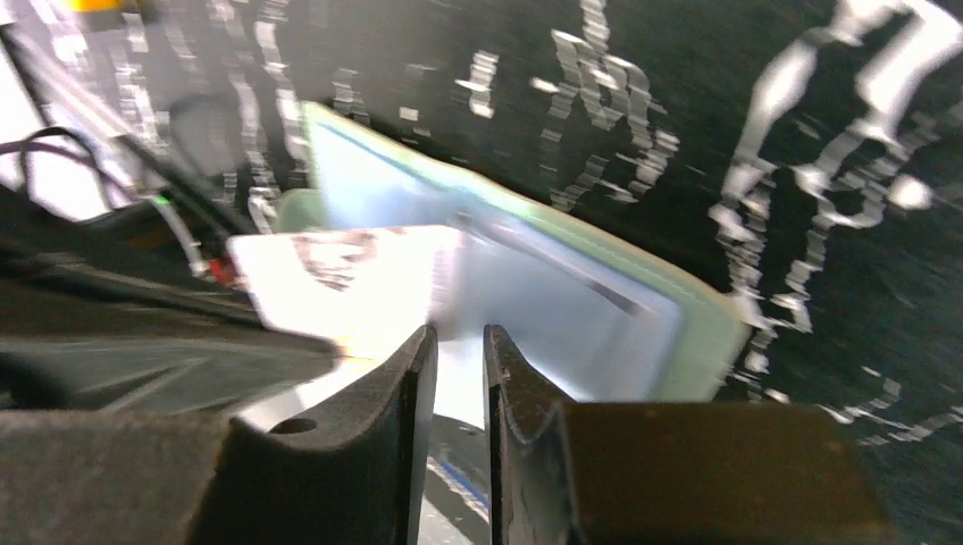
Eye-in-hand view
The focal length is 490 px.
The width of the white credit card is 57 mm.
